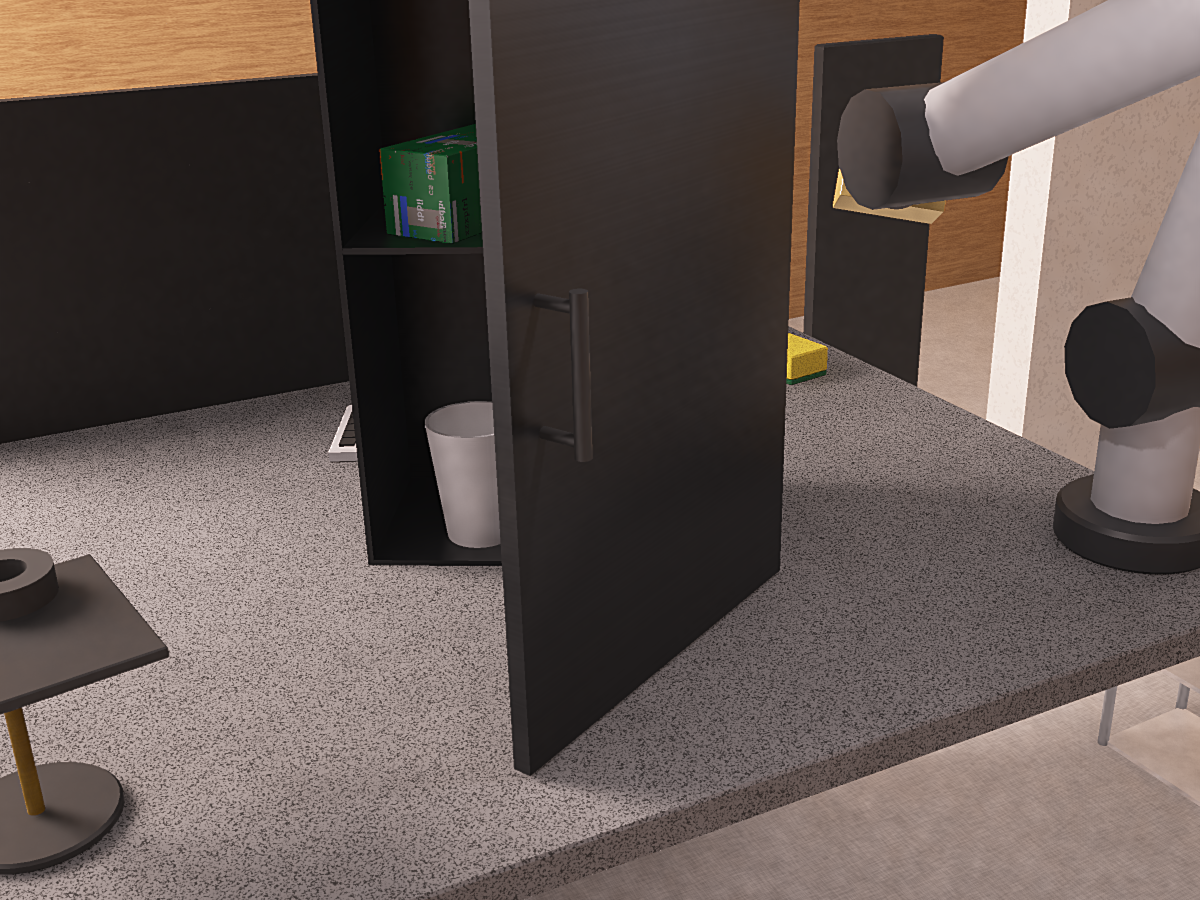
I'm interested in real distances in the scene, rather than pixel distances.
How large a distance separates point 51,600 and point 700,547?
45.3 cm

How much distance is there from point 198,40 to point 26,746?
2713mm

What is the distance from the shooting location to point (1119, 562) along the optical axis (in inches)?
43.95

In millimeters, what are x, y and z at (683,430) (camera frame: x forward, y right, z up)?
(945, 59, 14)

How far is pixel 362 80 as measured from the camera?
1115 mm

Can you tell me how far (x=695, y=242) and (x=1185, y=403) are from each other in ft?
1.476

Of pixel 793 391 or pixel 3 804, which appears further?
pixel 793 391

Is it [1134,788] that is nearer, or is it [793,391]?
[793,391]

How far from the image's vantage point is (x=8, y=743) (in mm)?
931

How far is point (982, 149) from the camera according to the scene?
1.126m

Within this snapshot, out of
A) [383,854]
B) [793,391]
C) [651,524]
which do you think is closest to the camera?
[383,854]

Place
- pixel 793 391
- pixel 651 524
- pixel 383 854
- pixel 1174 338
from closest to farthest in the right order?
pixel 383 854, pixel 651 524, pixel 1174 338, pixel 793 391

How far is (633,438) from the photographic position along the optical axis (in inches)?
35.14

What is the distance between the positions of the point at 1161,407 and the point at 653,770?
20.10 inches

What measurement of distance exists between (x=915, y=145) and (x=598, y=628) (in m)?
0.526

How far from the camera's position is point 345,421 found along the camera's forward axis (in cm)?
143.6

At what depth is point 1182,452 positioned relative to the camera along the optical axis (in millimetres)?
1100

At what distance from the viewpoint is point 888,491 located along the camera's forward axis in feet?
4.184

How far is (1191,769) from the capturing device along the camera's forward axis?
213.4cm

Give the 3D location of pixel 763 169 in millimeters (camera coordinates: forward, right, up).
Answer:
(958, 118, 202)

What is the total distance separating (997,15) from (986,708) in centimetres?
389.0

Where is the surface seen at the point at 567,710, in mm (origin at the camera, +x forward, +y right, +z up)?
(899, -22, -176)

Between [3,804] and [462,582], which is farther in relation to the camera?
[462,582]
